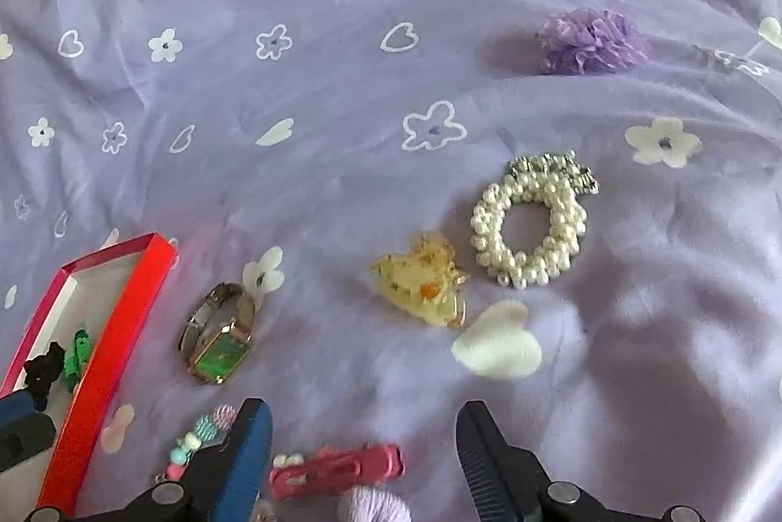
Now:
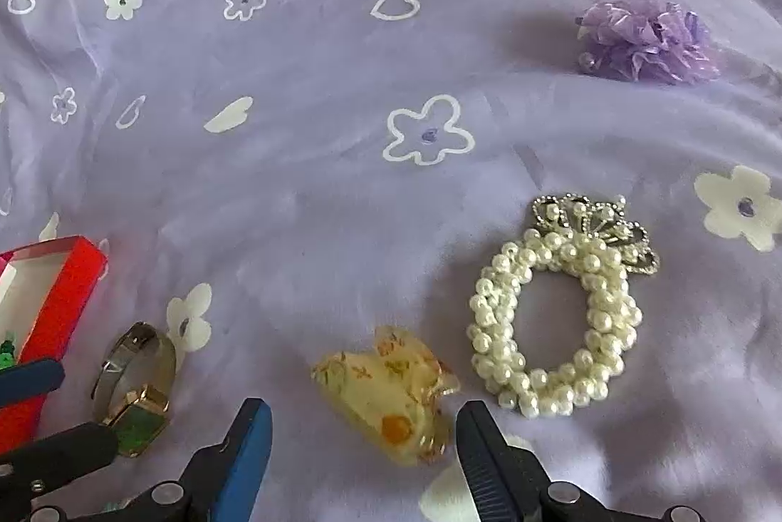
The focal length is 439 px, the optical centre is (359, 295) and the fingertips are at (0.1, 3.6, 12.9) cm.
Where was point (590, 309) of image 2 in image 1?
[551, 215]
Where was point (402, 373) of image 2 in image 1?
[430, 260]
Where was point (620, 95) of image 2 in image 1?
[571, 85]
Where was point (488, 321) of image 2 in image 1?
[484, 230]
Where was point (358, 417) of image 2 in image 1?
[403, 290]
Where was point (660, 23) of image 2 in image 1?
[594, 27]
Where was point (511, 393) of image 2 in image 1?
[504, 273]
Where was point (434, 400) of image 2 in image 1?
[453, 281]
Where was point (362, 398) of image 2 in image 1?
[405, 277]
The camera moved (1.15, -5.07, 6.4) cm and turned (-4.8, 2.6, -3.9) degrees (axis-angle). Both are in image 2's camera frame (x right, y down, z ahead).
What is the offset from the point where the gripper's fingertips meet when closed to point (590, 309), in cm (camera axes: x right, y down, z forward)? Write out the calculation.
Match in image 1: (551, 215)
Lens distortion: too large to triangulate
Depth by eye ≈ 12.3 cm
Right of the camera ≈ 7.2 cm
Down from the camera ≈ 0.4 cm
From the fingertips = (right, down, depth) − fingertips = (7.2, 0.4, 12.3) − (0.1, 3.6, 12.9) = (7.1, -3.2, -0.6) cm
Would the fingertips close on that exact spot? no
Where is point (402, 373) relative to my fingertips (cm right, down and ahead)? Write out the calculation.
Match in image 1: (430, 260)
Lens distortion: small
With the camera's turn undone = (430, 260) rotated by (4.8, -2.6, 3.9) degrees = (414, 227)
Parallax in y = 227 − 373 = -146 px
Pixels from centre = 227 − 295 = -68 px
Depth = (focal length × move down − pixels from centre × move ahead) ÷ parallax = (439 × (-5.07) − (-68) × 6.4) ÷ (-146) = (-2225.73 − (-435.2)) ÷ (-146) = -1790.53 ÷ (-146) = 12.3 cm
Right of the camera = (x − centre x) × depth ÷ focal length = (402 − 359) × 12.3 ÷ 439 = 1.2 cm
Down from the camera = (y − centre y) × depth ÷ focal length = (373 − 295) × 12.3 ÷ 439 = 2.2 cm
From the fingertips = (right, down, depth) − fingertips = (1.2, 2.2, 12.3) − (0.1, 3.6, 12.9) = (1.1, -1.4, -0.6) cm
Would the fingertips close on that exact spot? maybe
